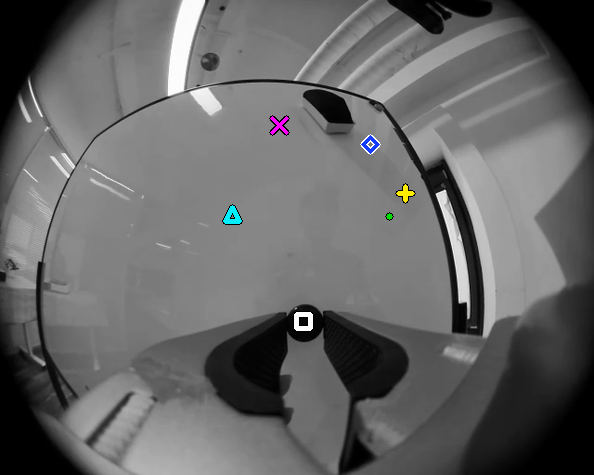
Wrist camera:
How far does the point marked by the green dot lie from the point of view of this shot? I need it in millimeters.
Around 165 mm.
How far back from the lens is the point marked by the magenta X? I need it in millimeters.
Around 185 mm.
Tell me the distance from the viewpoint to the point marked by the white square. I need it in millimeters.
Around 81 mm.
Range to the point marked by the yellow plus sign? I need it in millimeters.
Around 184 mm.
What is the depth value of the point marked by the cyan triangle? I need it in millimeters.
Around 136 mm.
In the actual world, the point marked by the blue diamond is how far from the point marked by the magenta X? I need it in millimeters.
Around 160 mm.
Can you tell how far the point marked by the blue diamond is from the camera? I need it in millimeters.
Around 206 mm.
